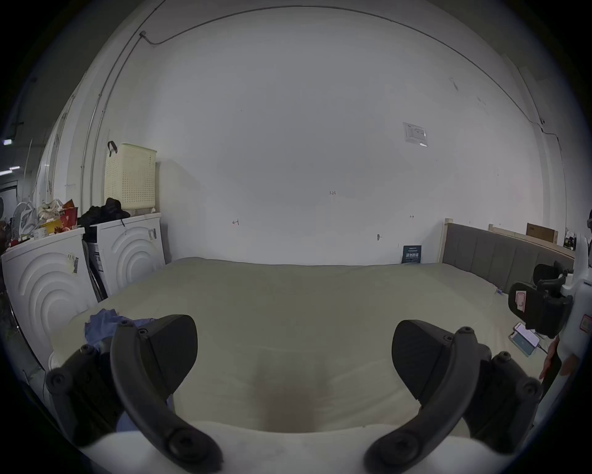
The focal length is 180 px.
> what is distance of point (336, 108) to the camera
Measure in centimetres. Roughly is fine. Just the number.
96
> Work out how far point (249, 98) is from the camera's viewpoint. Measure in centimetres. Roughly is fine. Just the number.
96
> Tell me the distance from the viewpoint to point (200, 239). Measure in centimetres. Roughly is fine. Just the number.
117
